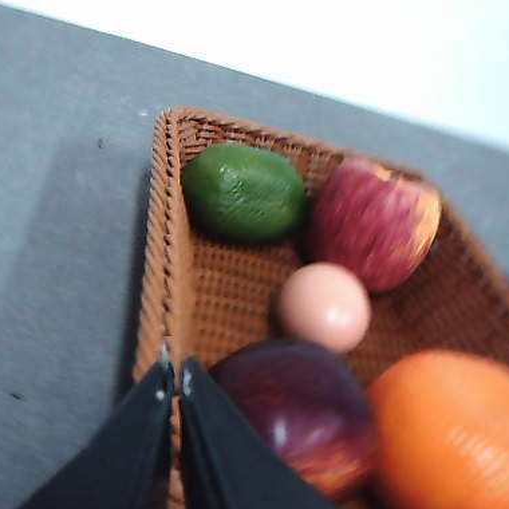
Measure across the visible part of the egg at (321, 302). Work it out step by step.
Physical size ≈ 4.4 cm
Edge pixels: (283, 288), (368, 320)
Size in pixels = √((368 − 283)² + (320 − 288)²) = 91 px
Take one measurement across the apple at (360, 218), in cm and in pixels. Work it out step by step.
Physical size ≈ 6.8 cm
Edge pixels: (318, 197), (427, 252)
Size in pixels = √((427 − 318)² + (252 − 197)²) = 122 px
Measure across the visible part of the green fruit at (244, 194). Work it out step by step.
Physical size ≈ 5.8 cm
Edge pixels: (244, 145), (244, 241)
Size in pixels = 241 − 145 = 96 px
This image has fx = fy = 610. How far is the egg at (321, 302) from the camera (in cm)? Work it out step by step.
Distance = focal length × physical size / size in pixels = 610 × 4.4 / 91 = 29.5 cm
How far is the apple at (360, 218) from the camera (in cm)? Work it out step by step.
Distance = focal length × physical size / size in pixels = 610 × 6.8 / 122 = 34.0 cm
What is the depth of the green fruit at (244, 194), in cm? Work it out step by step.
Distance = focal length × physical size / size in pixels = 610 × 5.8 / 96 = 36.9 cm
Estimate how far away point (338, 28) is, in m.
0.707
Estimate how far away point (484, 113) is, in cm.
76.7
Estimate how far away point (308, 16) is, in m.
0.699
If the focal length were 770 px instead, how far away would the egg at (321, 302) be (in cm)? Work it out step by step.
Distance = focal length × physical size / size in pixels = 770 × 4.4 / 91 = 37.2 cm
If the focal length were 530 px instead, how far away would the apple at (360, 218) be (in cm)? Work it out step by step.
Distance = focal length × physical size / size in pixels = 530 × 6.8 / 122 = 29.5 cm
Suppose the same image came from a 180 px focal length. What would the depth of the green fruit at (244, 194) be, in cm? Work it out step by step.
Distance = focal length × physical size / size in pixels = 180 × 5.8 / 96 = 10.9 cm
